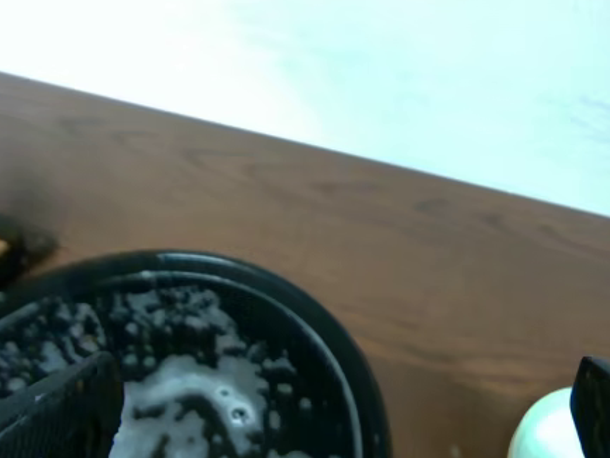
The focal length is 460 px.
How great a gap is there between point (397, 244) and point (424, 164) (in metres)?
0.18

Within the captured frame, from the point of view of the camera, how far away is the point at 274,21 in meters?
0.61

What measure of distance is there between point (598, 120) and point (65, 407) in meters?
0.65

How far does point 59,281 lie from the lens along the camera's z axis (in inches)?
16.93

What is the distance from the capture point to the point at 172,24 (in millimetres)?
654

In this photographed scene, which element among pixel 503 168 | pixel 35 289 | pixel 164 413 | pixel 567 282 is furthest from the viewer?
pixel 503 168

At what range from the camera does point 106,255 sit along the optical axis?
1.486ft

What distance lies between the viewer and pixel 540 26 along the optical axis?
514 millimetres

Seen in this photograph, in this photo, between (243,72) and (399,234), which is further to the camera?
(243,72)

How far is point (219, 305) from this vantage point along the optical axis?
0.43m

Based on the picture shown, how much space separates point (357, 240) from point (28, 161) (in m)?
0.42

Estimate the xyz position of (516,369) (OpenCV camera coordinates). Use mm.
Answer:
(193, 129, 402)

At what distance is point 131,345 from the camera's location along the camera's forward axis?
1.288 feet

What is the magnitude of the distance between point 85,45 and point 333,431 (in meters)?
0.67

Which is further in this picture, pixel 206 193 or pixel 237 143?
pixel 237 143

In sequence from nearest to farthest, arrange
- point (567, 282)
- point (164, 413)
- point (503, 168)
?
point (164, 413)
point (567, 282)
point (503, 168)

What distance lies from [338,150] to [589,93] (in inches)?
13.40

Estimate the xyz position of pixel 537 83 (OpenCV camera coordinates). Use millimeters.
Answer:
(293, -183, 550)

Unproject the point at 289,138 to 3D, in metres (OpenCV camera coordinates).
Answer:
(-0.022, -0.137, 0.701)

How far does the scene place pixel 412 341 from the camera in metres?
0.42

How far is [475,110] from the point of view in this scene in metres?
0.59

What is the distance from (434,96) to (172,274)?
39.9 centimetres

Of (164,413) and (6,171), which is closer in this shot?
(164,413)
